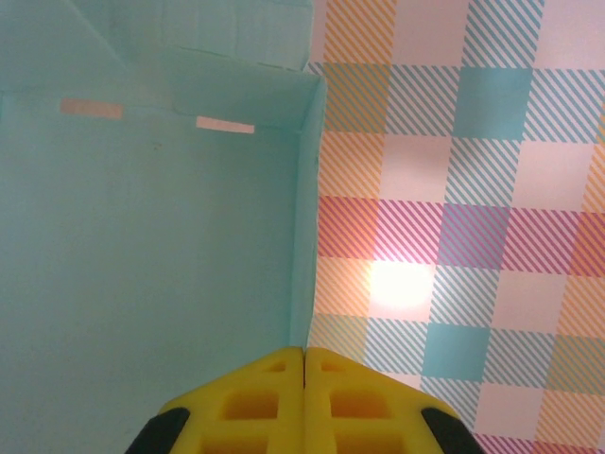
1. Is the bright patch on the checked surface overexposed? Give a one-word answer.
Yes
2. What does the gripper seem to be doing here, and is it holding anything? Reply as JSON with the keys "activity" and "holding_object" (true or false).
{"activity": "hovering over the edge of an open box", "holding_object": false}
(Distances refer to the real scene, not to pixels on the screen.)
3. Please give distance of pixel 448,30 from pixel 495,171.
190 millimeters
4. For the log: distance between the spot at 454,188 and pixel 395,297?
173 millimeters
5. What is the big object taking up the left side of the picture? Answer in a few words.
An open, empty light-blue box
